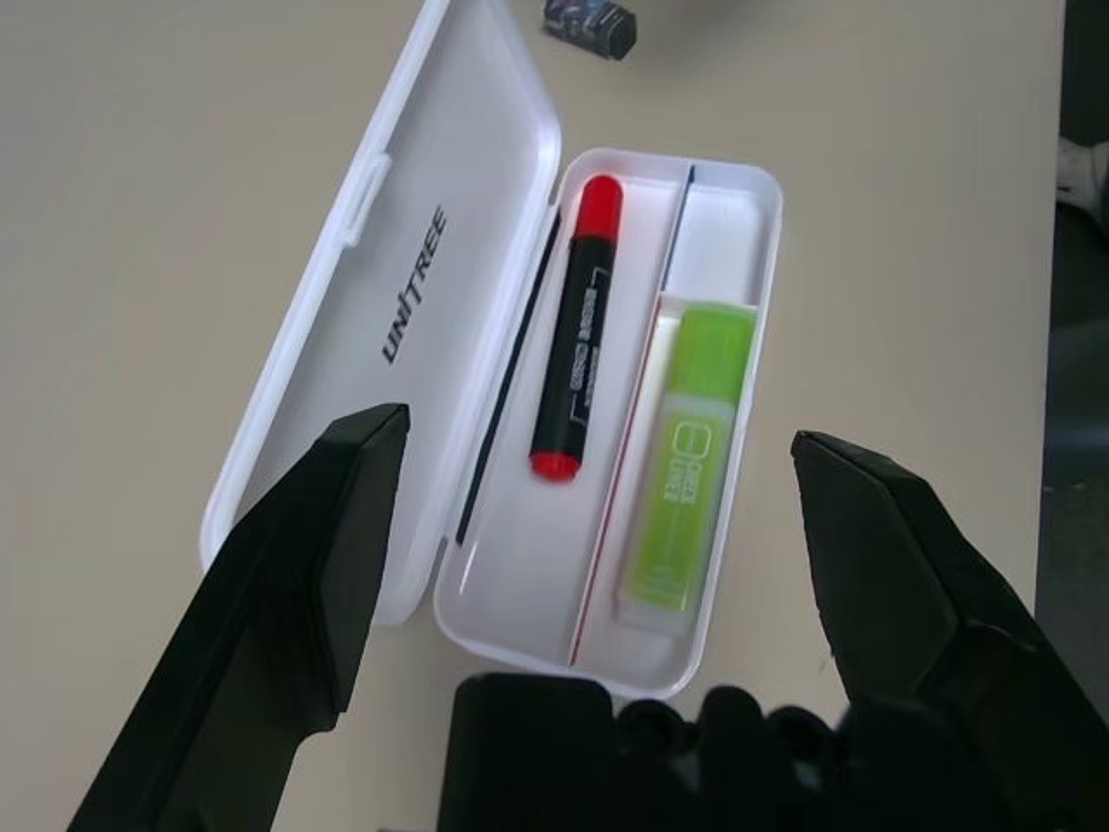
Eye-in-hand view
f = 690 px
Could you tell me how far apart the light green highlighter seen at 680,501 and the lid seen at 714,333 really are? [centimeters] I get 6.2 centimeters.
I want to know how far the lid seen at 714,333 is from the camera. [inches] It's 9.5 inches away.
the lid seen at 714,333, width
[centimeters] 2.5 centimeters, roughly.
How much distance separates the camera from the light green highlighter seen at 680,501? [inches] Looks like 8.7 inches.
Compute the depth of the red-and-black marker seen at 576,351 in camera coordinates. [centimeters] It's about 24.4 centimeters away.
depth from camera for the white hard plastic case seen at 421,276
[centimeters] 21.5 centimeters, roughly.
